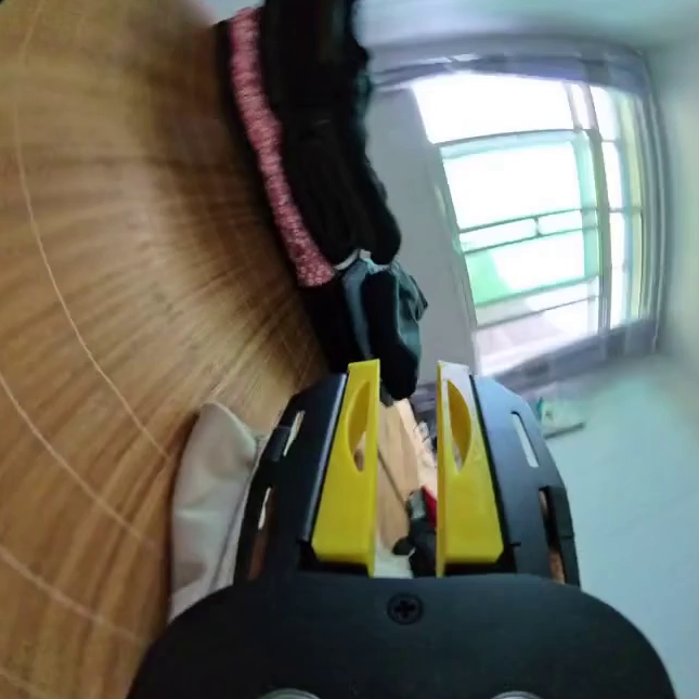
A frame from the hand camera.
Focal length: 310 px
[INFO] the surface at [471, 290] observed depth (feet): 9.7
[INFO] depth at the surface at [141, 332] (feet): 0.9
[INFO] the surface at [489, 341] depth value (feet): 10.5
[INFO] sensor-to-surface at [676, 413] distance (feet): 6.1
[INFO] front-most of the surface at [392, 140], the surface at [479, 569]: surface at [479, 569]
